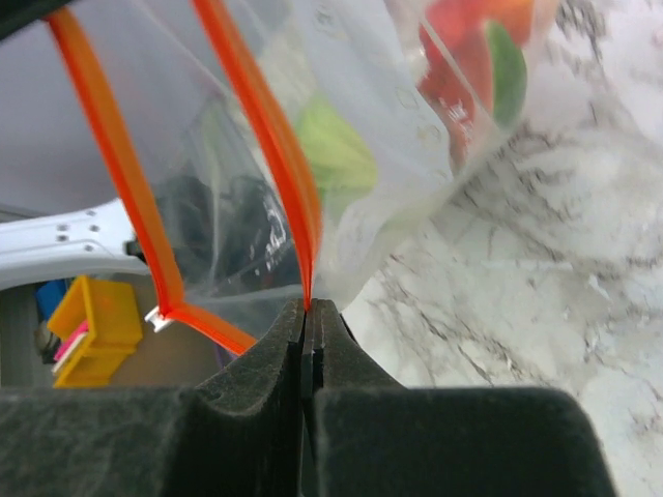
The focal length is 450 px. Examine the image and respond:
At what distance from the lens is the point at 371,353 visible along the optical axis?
0.386 metres

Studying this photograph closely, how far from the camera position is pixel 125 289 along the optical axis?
0.683 m

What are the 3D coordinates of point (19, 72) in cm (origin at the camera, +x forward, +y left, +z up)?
(52.3, 36.7, 20.6)

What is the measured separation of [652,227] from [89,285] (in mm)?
651

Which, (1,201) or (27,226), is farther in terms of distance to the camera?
(1,201)

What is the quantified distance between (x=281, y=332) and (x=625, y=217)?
0.858 feet

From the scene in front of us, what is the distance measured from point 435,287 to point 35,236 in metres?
0.349

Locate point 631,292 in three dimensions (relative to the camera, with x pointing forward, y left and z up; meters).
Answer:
(0.268, -0.181, -0.027)

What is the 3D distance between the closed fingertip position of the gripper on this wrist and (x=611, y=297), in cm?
22.0

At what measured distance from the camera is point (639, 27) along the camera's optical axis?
293 millimetres

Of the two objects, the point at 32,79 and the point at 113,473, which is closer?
the point at 113,473

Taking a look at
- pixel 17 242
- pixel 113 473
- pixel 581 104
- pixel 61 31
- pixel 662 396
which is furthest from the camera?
pixel 17 242

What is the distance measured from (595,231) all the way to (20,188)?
2.293ft

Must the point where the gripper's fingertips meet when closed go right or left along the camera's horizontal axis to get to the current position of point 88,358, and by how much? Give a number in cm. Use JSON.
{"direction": "left", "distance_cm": 33.3}

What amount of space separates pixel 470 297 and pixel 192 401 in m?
0.324

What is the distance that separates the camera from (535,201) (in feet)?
1.042

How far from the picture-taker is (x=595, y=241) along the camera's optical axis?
287mm

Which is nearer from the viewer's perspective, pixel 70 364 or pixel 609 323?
pixel 609 323

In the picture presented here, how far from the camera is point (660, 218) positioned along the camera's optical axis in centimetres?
26.6

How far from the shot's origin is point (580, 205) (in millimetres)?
297

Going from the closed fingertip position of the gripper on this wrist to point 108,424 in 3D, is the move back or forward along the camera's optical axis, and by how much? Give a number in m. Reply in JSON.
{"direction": "back", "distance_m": 0.117}

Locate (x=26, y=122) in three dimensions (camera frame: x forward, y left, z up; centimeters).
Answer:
(56.6, 38.8, 16.0)

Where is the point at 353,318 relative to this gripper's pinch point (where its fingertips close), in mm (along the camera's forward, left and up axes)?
(257, -27, -44)

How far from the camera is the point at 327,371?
8.5cm

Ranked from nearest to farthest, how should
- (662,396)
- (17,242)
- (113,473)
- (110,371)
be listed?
(113,473) < (662,396) < (17,242) < (110,371)

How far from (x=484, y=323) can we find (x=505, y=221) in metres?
0.077

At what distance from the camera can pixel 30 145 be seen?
589mm
